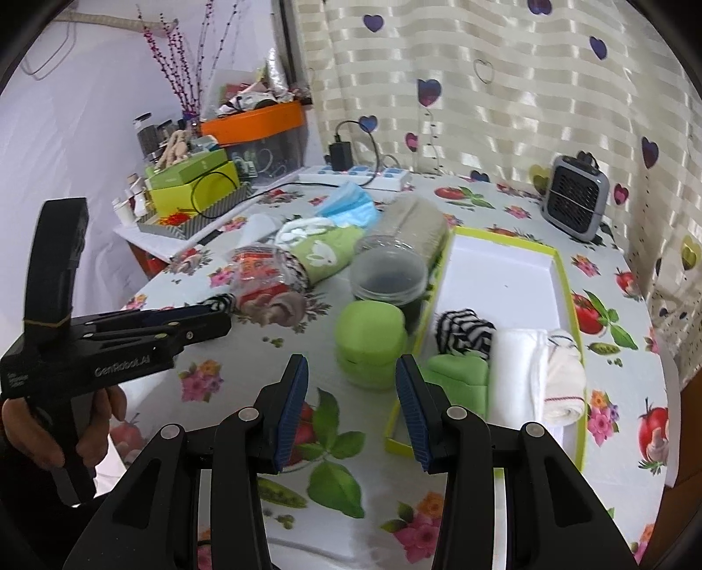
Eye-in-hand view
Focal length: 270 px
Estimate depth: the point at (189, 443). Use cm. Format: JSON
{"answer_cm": 6.5}
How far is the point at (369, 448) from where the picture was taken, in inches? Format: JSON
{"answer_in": 7.1}
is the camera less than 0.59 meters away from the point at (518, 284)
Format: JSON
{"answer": true}
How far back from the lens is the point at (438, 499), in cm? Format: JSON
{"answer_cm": 14.2}
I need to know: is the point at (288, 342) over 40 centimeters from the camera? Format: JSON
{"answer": false}
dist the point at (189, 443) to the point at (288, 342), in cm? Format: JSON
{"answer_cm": 20.2}
